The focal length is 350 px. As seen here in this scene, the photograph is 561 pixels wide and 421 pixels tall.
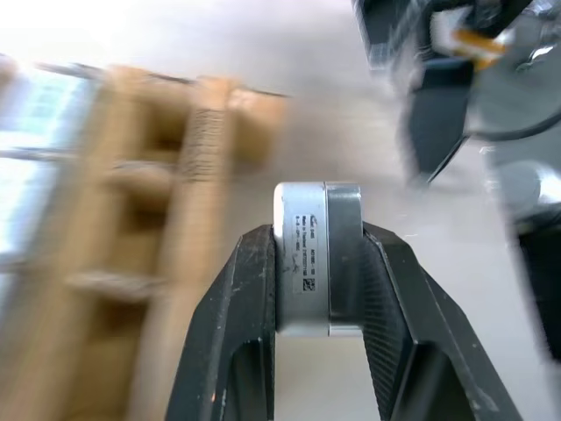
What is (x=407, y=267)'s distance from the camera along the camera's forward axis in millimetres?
70

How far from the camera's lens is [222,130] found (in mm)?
170

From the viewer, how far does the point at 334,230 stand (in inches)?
3.48

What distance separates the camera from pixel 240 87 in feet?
0.609

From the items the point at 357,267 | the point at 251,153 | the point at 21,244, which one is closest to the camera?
the point at 357,267

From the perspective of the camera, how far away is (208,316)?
0.063 metres

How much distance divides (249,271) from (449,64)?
14.8 centimetres

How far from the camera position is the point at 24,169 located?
0.446 feet

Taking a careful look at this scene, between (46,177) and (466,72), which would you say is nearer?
(46,177)

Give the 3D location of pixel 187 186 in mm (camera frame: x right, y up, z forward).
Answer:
(-41, 11, 153)

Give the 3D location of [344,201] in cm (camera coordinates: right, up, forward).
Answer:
(1.7, 0.3, 9.1)

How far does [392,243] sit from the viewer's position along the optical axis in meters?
0.078

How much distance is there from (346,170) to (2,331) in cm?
17.5

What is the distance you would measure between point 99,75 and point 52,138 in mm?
42

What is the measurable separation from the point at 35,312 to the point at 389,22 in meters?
0.193

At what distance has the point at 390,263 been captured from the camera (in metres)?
0.071

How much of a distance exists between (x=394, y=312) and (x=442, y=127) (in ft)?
0.408

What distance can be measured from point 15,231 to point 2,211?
0.011 metres

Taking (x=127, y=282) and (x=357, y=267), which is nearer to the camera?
(x=357, y=267)

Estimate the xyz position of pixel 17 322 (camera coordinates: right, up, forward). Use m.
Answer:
(-0.086, -0.036, 0.111)

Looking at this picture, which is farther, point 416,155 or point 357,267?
point 416,155

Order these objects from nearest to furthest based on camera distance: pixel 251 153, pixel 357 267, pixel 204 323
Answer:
pixel 204 323 < pixel 357 267 < pixel 251 153

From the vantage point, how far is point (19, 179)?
0.134m
